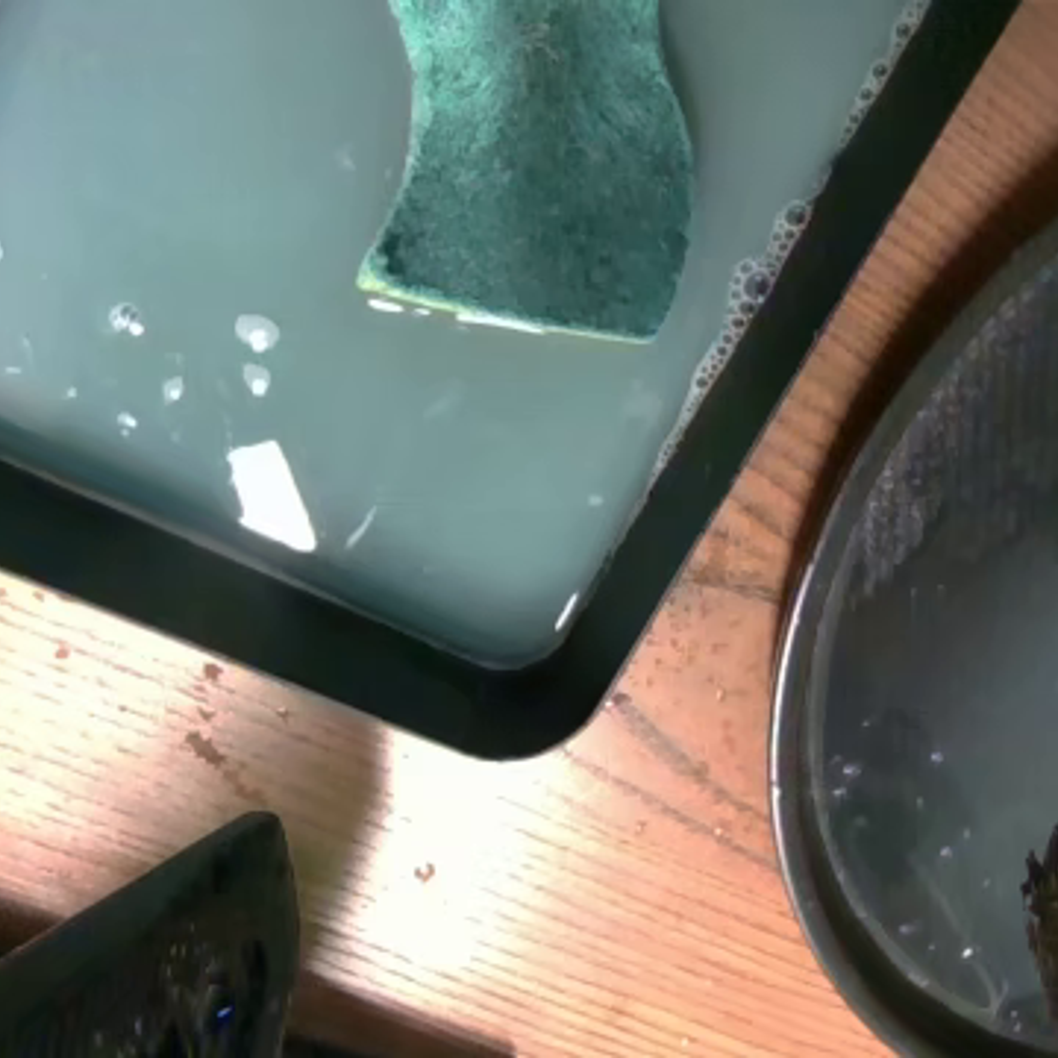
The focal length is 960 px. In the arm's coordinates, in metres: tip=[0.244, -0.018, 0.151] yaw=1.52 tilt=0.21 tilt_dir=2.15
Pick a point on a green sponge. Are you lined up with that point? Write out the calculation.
Green sponge: pixel (533, 148)
Spot straight below the gripper: (554, 463)
Error right in the image ~ -0.005 m
Error up in the image ~ 0.073 m
Image right, in the arm's axes = (cos(yaw), sin(yaw)) = (cos(1.52), sin(1.52)) = (0.051, 0.999)
Image up, in the arm's axes = (-sin(yaw), cos(yaw)) = (-0.999, 0.051)
Move = error right * image right + error up * image up = -0.005 * (0.051, 0.999) + 0.073 * (-0.999, 0.051) = (-0.073, -0.001) m
Goal = tip + move = (0.244, -0.018) + (-0.073, -0.001) = (0.171, -0.019) m
Distance to move = sqrt((-0.073)**2 + (-0.001)**2) = 0.073 m
Lined up (within 0.02 m)? 0.073 >= 0.02, so no
